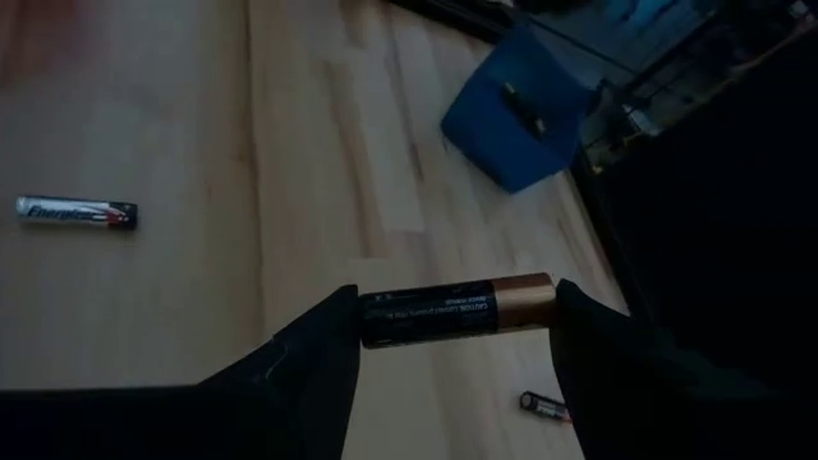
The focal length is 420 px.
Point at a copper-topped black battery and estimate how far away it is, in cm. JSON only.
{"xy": [504, 304], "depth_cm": 9.4}
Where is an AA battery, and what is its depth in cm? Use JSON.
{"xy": [538, 404], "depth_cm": 31.3}
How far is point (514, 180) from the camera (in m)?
0.421
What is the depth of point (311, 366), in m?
0.065
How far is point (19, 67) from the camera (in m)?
0.240
